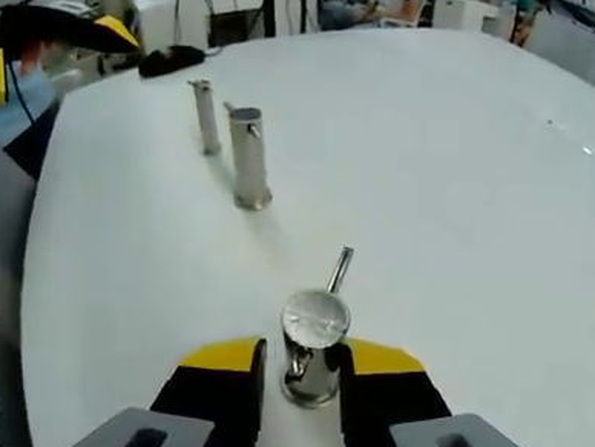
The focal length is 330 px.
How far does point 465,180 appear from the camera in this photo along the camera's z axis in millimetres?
236

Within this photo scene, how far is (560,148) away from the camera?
0.933 feet

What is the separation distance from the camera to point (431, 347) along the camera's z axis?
142 mm

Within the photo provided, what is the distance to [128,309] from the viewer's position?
156mm

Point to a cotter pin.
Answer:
[339,268]

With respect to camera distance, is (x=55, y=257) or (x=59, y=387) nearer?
(x=59, y=387)

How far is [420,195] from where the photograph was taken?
22.3 cm

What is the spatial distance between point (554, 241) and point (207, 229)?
248 millimetres

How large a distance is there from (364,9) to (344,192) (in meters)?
2.17

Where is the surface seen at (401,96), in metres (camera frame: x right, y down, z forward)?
(0.126, -0.151, 0.354)

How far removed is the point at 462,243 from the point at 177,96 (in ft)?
1.15

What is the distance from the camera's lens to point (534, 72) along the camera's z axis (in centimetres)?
52.6

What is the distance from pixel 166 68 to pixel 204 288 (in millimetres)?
397

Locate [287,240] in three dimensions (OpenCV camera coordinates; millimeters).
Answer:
(-6, 10, 194)

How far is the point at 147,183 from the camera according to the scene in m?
0.23

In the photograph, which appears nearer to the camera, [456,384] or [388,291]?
[456,384]

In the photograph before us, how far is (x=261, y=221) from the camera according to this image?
0.20 meters

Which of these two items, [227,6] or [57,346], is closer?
[57,346]
